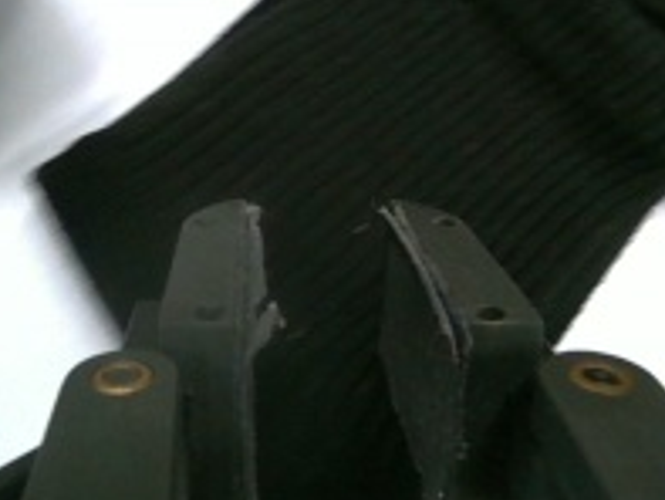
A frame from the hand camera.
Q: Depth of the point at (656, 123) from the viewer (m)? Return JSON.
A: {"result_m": 0.143}
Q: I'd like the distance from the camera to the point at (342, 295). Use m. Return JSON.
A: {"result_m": 0.113}
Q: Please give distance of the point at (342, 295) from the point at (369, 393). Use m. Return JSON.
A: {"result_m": 0.016}
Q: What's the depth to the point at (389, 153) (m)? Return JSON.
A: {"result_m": 0.127}
